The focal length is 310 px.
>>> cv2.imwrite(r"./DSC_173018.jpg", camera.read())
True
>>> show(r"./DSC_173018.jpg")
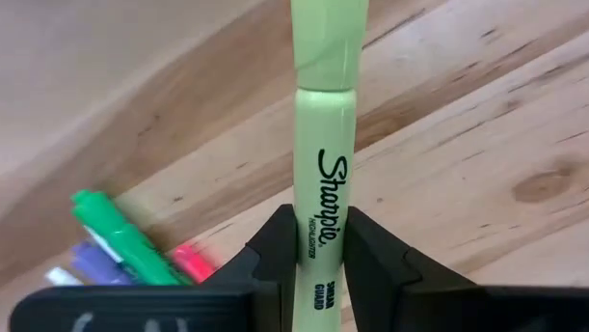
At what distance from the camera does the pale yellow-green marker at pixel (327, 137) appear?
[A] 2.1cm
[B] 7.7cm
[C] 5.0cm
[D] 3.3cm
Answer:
B
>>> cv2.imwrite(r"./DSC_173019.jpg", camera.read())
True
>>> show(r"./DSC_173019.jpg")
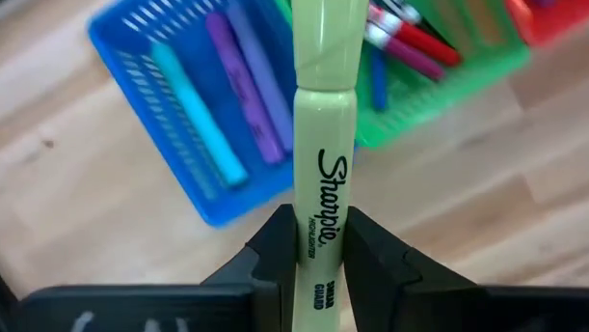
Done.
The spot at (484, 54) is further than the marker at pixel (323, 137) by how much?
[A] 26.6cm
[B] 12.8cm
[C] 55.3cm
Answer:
B
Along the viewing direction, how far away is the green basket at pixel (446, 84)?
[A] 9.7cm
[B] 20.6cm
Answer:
B
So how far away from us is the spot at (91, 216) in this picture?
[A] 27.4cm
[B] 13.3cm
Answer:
A
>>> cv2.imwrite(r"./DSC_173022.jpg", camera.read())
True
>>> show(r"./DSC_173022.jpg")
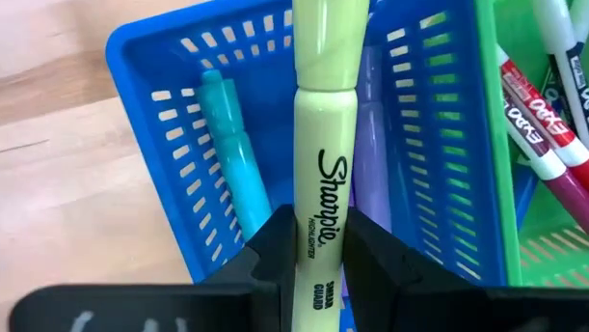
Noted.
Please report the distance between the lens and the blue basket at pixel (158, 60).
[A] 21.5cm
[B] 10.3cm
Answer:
B
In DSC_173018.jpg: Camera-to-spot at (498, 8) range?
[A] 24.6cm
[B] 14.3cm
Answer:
B
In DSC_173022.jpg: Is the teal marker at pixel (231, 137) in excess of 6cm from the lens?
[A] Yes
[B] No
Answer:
A
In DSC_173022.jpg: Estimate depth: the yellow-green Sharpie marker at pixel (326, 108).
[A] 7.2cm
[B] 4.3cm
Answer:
A
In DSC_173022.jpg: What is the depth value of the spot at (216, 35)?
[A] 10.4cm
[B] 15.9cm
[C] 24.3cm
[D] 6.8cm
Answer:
A
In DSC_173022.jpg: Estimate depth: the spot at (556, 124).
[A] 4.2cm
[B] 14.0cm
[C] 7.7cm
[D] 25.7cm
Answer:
B
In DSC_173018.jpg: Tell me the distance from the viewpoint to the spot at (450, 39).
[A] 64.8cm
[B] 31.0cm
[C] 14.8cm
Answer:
C
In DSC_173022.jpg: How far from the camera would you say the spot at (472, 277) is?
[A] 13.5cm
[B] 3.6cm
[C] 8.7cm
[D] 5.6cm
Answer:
A
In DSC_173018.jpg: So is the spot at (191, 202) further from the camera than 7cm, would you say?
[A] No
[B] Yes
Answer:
B
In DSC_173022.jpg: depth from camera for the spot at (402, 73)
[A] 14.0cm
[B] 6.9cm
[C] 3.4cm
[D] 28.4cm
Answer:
A
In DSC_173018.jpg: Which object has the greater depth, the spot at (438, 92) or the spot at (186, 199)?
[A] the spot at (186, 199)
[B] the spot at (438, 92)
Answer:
A
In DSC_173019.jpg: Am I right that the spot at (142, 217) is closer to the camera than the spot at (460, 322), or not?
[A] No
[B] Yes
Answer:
A
